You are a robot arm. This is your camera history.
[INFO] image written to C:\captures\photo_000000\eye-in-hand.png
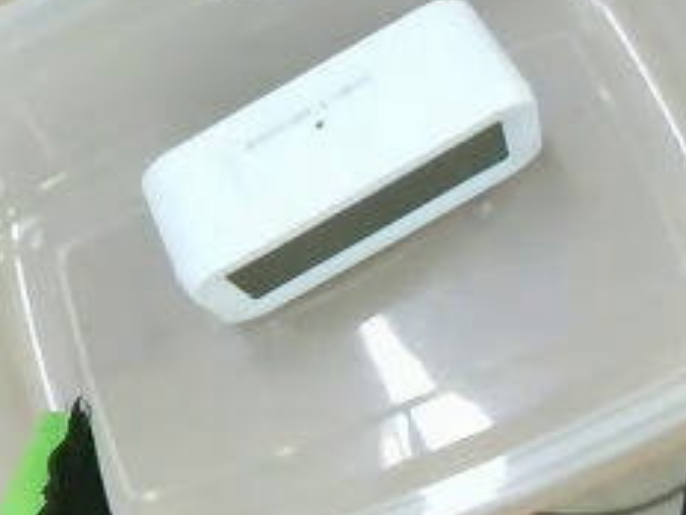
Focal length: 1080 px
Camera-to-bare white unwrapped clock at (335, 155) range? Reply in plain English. 13.9 inches, roughly.
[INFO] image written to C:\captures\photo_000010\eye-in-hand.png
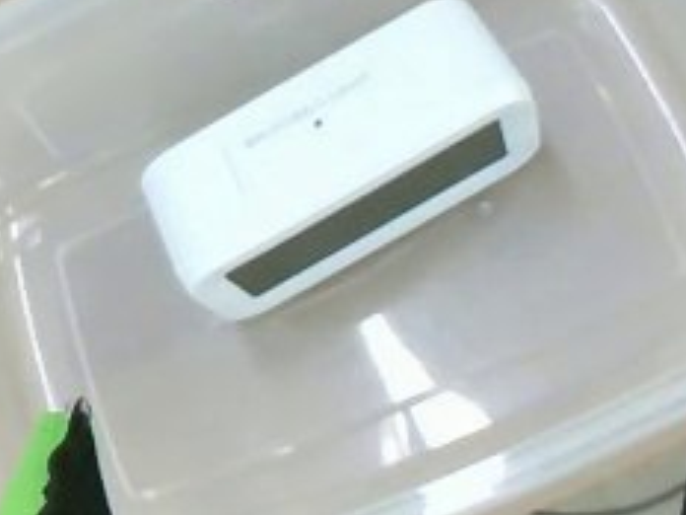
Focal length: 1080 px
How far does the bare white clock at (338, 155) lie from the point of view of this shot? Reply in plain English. Its depth is about 13.8 inches.
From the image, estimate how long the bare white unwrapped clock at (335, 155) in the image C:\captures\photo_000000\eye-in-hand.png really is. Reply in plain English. It's 5.2 inches long.
